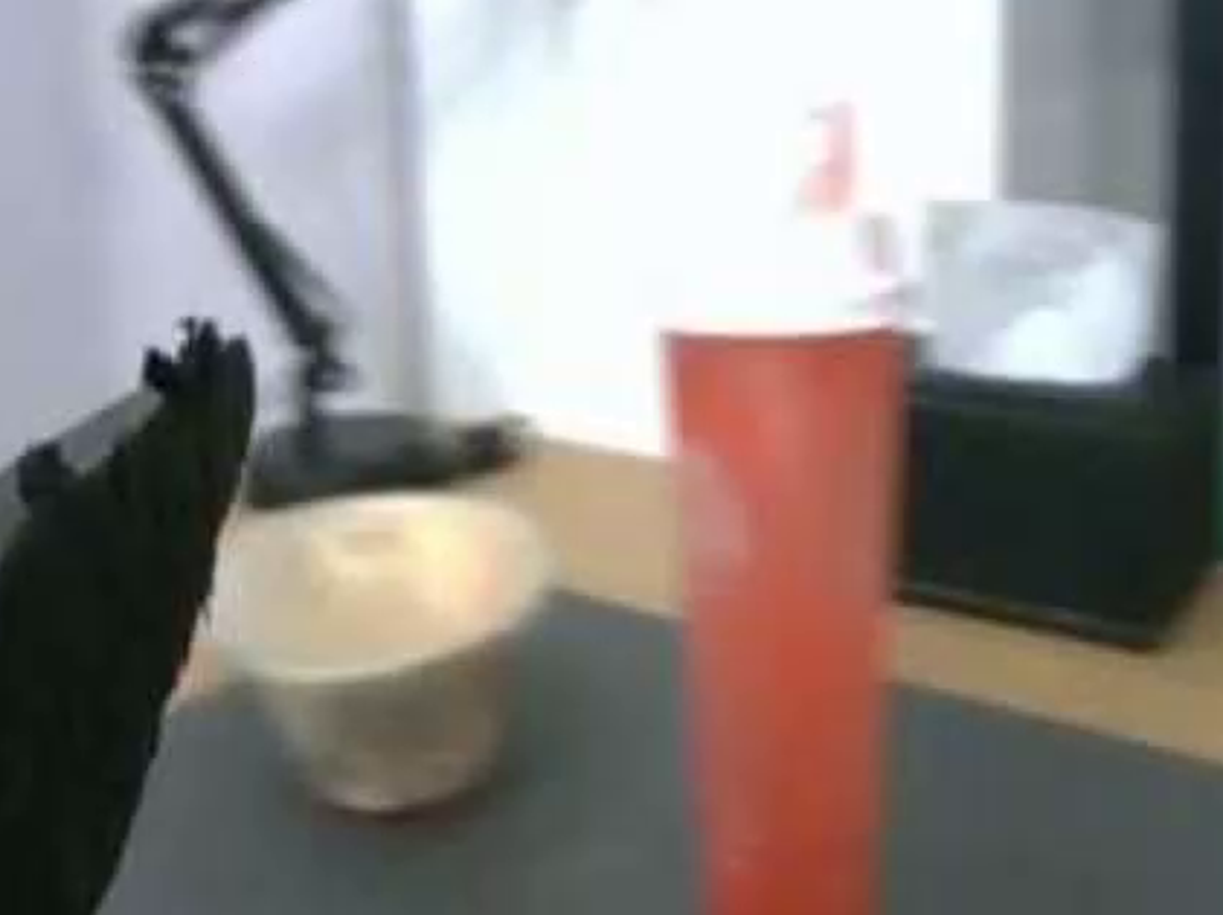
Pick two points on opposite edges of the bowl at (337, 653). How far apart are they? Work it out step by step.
Real span ≈ 11.9 cm
Opposite edges: (225, 653), (512, 653)
Apparent span = 512 - 225 = 287 px
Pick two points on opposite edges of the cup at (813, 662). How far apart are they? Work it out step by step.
Real span ≈ 6.4 cm
Opposite edges: (687, 670), (884, 658)
Apparent span = √((884 - 687)² + (670 - 658)²) = 197 px
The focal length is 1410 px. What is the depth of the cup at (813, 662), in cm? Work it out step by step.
Depth = focal length · real span / apparent span = 1410 · 6.4 / 197 = 45.8 cm
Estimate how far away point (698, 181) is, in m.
1.026
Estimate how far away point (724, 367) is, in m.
0.426
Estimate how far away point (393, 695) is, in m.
0.526
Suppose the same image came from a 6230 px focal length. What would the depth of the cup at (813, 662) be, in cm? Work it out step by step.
Depth = focal length · real span / apparent span = 6230 · 6.4 / 197 = 202.4 cm
